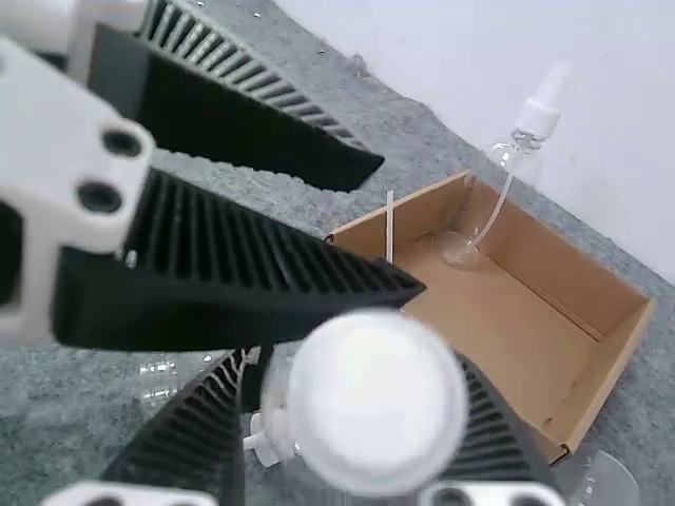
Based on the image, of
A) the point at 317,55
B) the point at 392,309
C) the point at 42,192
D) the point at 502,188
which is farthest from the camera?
the point at 317,55

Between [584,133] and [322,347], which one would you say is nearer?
[322,347]

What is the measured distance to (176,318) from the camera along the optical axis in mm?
70

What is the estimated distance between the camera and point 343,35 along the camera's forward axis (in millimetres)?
581

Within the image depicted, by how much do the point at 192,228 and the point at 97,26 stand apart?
0.131 feet

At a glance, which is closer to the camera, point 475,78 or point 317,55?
point 475,78

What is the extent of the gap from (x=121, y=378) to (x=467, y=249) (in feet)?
0.824

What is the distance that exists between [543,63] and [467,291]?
24.7 centimetres

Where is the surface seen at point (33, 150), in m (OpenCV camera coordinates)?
(-0.035, -0.012, 0.054)

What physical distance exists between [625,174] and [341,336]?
0.436 meters

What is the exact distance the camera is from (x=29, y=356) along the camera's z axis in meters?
0.216

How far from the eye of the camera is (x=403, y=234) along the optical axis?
330mm

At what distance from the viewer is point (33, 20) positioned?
0.067 metres

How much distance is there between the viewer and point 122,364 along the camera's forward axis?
0.227 m

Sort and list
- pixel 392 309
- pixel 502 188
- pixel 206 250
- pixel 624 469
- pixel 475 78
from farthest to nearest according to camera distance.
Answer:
1. pixel 475 78
2. pixel 502 188
3. pixel 624 469
4. pixel 392 309
5. pixel 206 250

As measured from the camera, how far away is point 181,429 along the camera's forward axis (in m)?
0.088

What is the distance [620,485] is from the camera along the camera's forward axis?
258 millimetres

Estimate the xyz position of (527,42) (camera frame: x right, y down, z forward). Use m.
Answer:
(0.167, -0.196, 0.442)

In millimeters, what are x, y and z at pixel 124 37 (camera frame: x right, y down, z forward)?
(-39, -38, 84)

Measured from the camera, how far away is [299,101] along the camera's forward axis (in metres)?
0.108

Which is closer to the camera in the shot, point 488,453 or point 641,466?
point 488,453

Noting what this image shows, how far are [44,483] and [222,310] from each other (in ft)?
0.558
